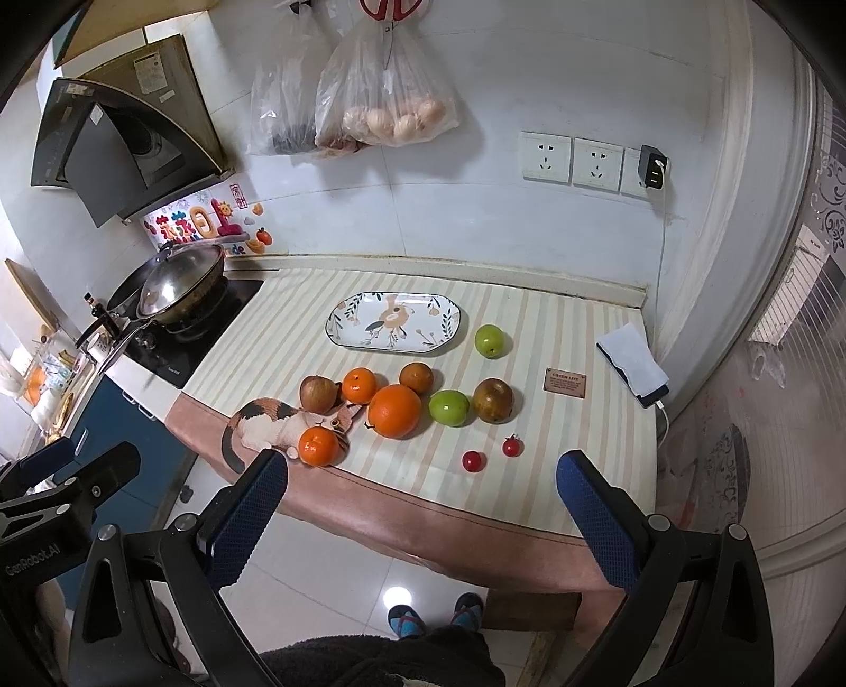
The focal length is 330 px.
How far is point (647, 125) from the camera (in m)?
0.32
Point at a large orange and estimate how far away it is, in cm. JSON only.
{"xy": [395, 411], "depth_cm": 46.5}
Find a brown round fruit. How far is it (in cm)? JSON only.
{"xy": [493, 400], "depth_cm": 46.1}
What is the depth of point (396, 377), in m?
0.58
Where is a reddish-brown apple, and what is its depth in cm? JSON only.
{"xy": [319, 394], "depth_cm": 51.5}
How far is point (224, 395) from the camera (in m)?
0.62
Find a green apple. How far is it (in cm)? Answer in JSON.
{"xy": [448, 408], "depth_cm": 47.5}
